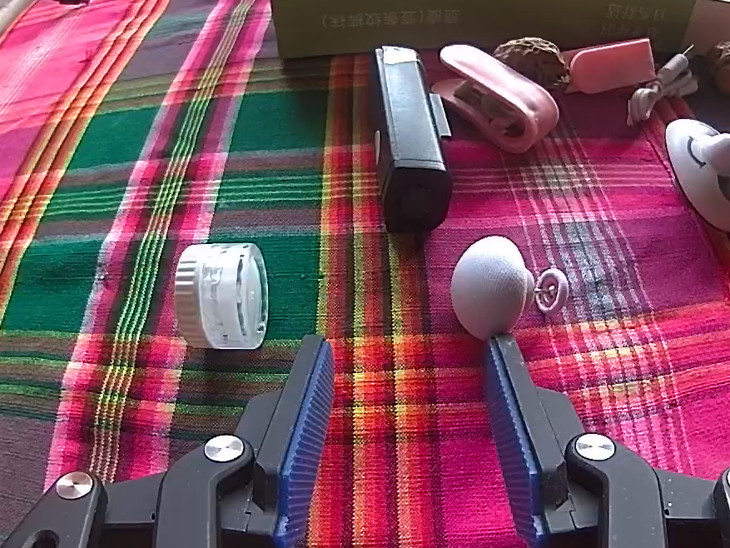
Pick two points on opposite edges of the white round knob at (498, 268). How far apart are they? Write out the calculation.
Physical size ≈ 2.1 cm
Edge pixels: (485, 236), (520, 317)
Size in pixels = √((520 − 485)² + (317 − 236)²) = 88 px
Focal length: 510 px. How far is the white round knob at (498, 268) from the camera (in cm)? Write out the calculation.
Distance from the camera = focal length × physical size ÷ size in pixels = 510 × 2.1 ÷ 88 = 12.2 cm
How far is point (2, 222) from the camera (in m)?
0.158
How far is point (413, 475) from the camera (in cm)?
10.7
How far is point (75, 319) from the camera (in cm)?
13.3
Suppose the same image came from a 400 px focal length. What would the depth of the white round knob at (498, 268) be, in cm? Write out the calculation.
Distance from the camera = focal length × physical size ÷ size in pixels = 400 × 2.1 ÷ 88 = 9.5 cm
